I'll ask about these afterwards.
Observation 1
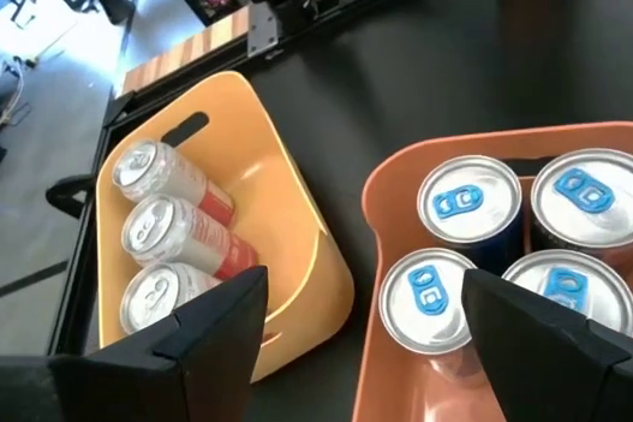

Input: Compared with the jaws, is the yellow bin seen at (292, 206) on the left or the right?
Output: Left.
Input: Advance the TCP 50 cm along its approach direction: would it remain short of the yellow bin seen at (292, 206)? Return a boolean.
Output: False
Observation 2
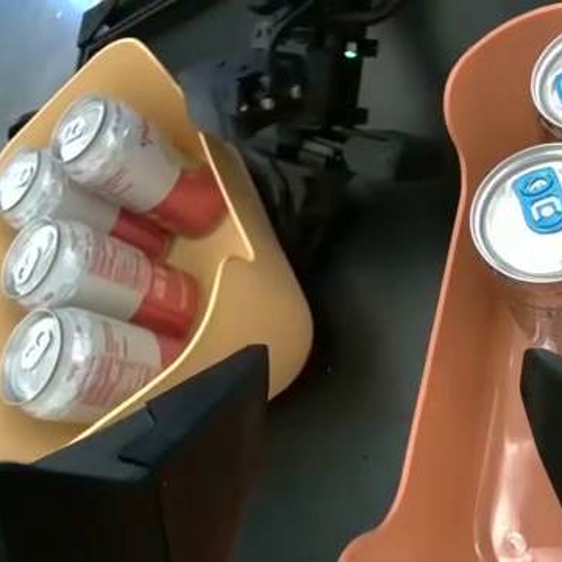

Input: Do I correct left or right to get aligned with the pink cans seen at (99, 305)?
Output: Left.
